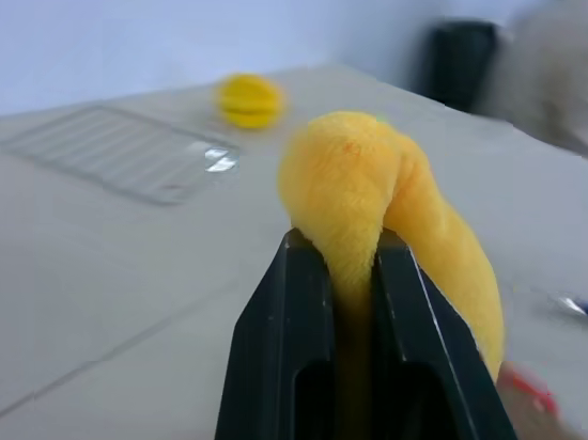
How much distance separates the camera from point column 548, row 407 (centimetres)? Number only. 24.0
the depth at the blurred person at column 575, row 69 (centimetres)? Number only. 84.3
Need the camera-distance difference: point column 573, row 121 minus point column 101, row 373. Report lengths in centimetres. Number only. 62.4
